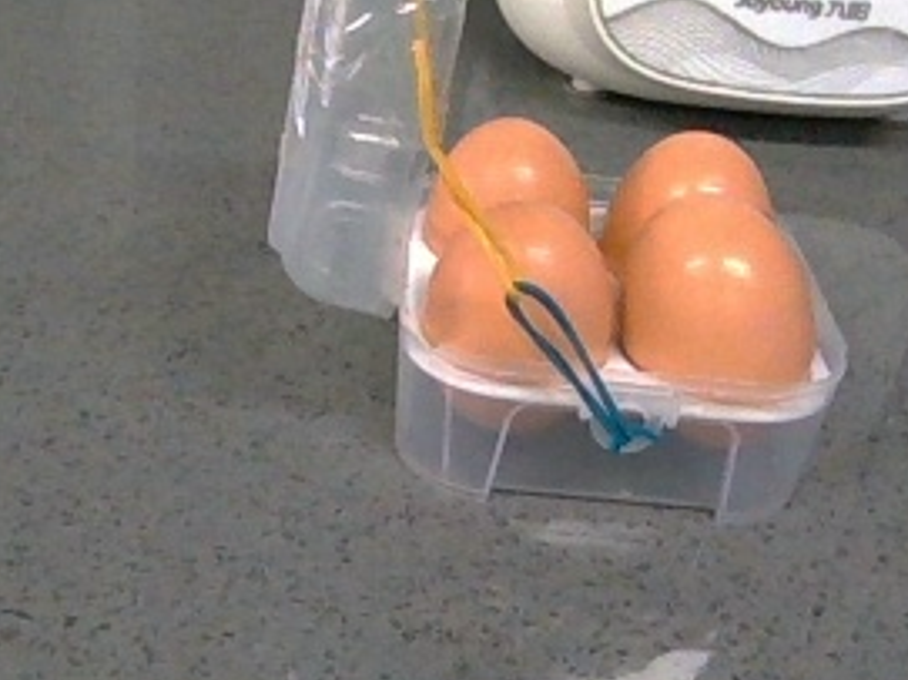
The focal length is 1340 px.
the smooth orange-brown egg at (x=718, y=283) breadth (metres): 0.040
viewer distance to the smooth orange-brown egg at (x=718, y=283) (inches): 11.2
